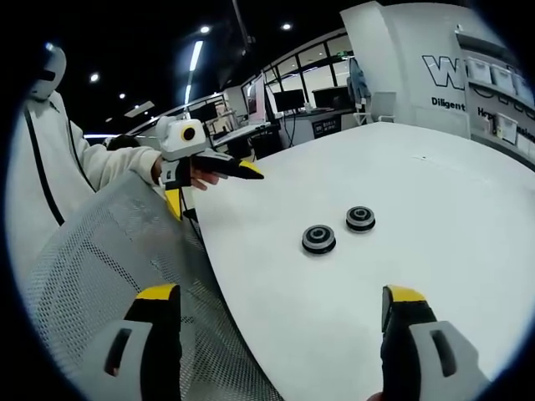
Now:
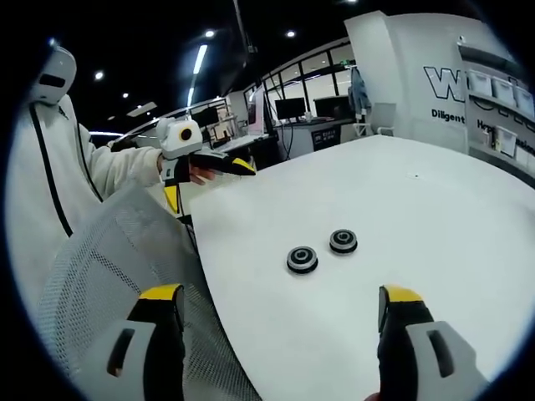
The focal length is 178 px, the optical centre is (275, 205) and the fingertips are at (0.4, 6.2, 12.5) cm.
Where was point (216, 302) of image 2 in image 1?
[225, 294]
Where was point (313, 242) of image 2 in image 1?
[329, 221]
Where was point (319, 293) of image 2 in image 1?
[340, 274]
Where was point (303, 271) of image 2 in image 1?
[320, 251]
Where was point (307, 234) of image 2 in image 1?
[321, 214]
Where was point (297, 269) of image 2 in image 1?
[313, 249]
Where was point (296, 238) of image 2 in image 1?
[309, 218]
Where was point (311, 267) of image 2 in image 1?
[328, 247]
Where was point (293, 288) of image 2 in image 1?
[310, 270]
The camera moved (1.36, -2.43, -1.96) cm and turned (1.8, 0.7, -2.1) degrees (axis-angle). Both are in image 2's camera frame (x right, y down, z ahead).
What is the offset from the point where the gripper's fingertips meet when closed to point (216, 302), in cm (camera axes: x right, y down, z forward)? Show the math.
Same point in image 1: (225, 294)
Lens distortion: too large to triangulate
Depth by eye ~ 21.7 cm
Right of the camera ~ -8.5 cm
Down from the camera ~ 13.9 cm
Offset = (right, down, depth) - fingertips = (-8.5, 13.9, 21.7) - (0.4, 6.2, 12.5) = (-8.9, 7.7, 9.2) cm
Between the fingers? no
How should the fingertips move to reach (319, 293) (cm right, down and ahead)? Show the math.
Same point in image 1: (340, 274)
Lens distortion: noticeable, but triangulation still works here
Without the rotation = (340, 274) rotated by (-1.8, -0.7, 2.1) degrees = (336, 283)
Disparity in x = 336 - 319 = 17 px
Pixels from centre = 336 - 275 = 61 px
Depth = (focal length * move right - pixels from centre * move ahead) / disparity = (178 * 1.36 - 61 * (-1.96)) / 17 = (242.08 - (-119.56)) / 17 = 361.64 / 17 = 21.3 cm
Right of the camera ~ 6.0 cm
Down from the camera ~ 11.8 cm
Offset = (right, down, depth) - fingertips = (6.0, 11.8, 21.3) - (0.4, 6.2, 12.5) = (5.6, 5.6, 8.8) cm
Between the fingers? no
